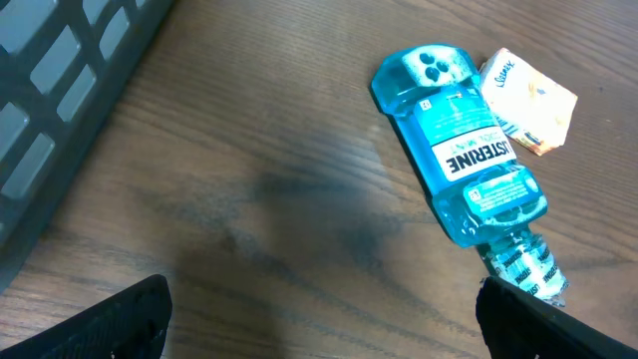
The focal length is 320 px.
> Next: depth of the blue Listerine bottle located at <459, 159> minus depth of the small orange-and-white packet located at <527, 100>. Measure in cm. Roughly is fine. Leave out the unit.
-4
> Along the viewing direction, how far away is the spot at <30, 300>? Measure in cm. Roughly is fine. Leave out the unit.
15
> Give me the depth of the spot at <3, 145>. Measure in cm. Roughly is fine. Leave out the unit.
12
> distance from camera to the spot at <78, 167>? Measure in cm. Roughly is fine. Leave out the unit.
18
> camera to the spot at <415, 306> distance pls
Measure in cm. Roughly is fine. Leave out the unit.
19
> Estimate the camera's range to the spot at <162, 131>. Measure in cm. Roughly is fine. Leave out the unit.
20
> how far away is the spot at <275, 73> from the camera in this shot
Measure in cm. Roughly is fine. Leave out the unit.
23
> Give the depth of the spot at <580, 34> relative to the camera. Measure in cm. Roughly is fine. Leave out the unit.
32
